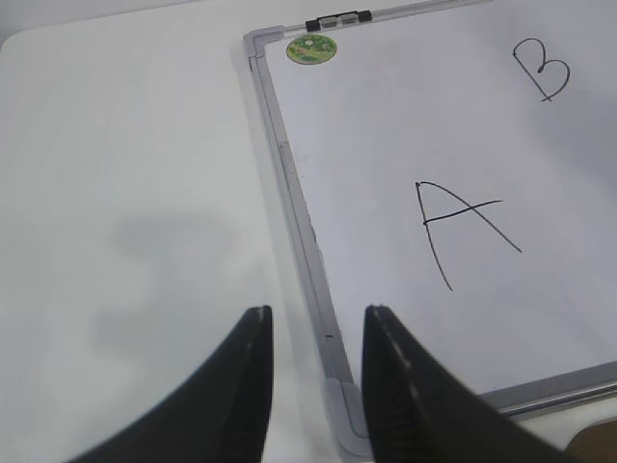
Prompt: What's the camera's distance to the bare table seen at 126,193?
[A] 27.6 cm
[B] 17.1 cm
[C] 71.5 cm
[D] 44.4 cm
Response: [D] 44.4 cm

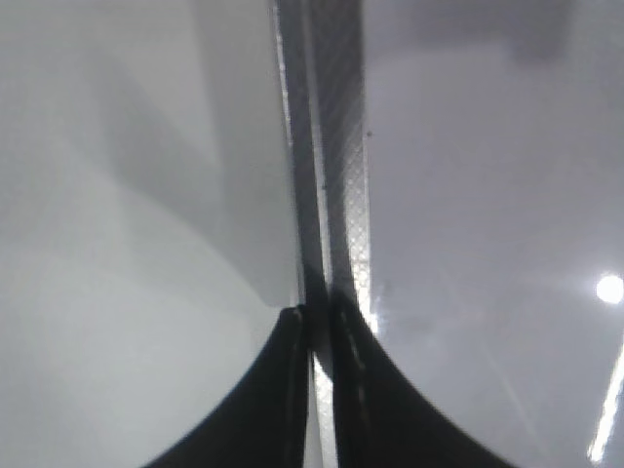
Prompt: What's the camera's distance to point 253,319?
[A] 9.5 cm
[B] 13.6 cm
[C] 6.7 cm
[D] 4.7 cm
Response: [B] 13.6 cm

